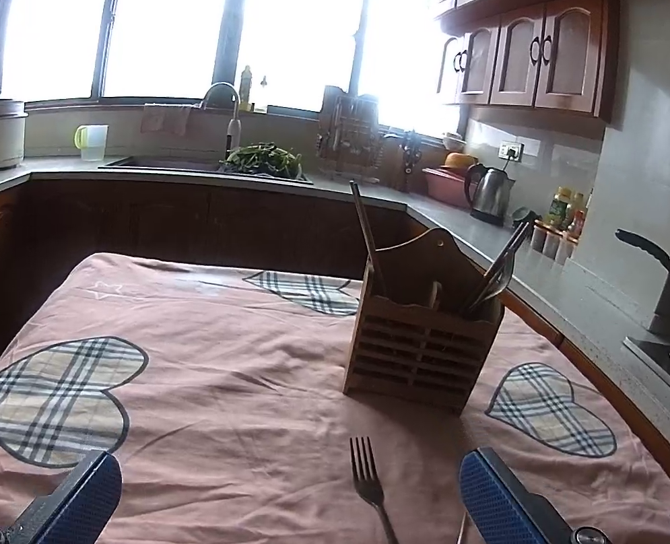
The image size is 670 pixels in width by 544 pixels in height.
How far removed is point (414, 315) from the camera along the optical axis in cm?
41.0

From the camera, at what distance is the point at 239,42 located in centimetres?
188.6

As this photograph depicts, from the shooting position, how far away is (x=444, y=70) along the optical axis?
1.872 metres

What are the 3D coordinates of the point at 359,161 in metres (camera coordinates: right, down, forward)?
(0.119, -0.500, 1.844)

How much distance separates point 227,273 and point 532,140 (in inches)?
60.81

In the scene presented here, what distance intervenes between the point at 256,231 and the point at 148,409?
1182 mm

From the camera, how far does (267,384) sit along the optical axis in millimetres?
422

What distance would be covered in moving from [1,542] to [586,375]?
2.514 feet

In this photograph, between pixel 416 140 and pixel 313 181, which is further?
pixel 416 140

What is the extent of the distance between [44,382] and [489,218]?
5.316 feet

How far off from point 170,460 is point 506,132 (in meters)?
2.024

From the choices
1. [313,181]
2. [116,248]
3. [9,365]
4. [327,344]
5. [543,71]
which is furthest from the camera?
[313,181]

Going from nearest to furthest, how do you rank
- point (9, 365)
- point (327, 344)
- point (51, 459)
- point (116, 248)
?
point (51, 459) < point (9, 365) < point (327, 344) < point (116, 248)

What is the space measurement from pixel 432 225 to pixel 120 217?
1.081 m

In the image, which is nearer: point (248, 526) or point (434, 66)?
point (248, 526)

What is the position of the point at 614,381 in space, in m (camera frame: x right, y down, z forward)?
(0.455, 0.153, 0.541)

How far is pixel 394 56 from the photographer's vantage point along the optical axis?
2.072m

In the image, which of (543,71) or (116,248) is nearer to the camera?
(543,71)

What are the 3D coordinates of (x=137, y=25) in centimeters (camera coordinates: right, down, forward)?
(-98.3, -136.3, 175.5)

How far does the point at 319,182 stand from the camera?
5.321ft

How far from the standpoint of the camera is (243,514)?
0.259m

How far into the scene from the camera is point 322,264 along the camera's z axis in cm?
157.4

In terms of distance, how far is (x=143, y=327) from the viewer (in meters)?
0.472
